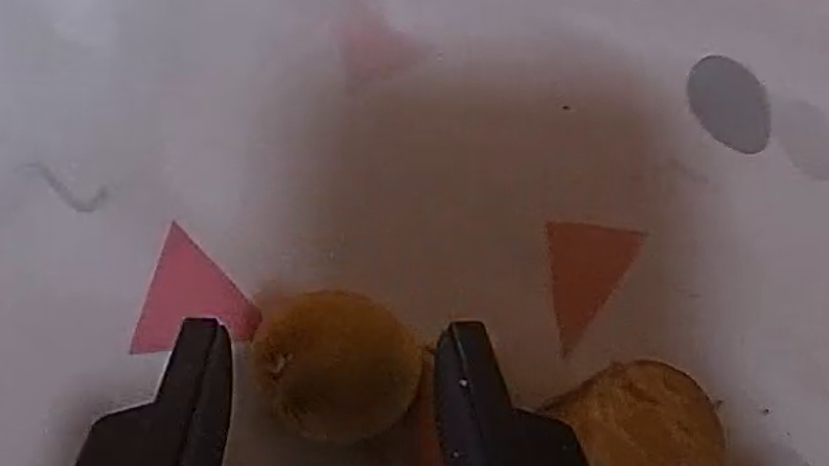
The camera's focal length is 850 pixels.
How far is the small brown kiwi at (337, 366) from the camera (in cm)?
14.0
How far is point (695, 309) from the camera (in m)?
0.176
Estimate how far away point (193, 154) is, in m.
0.165
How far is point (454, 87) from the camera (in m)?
0.196
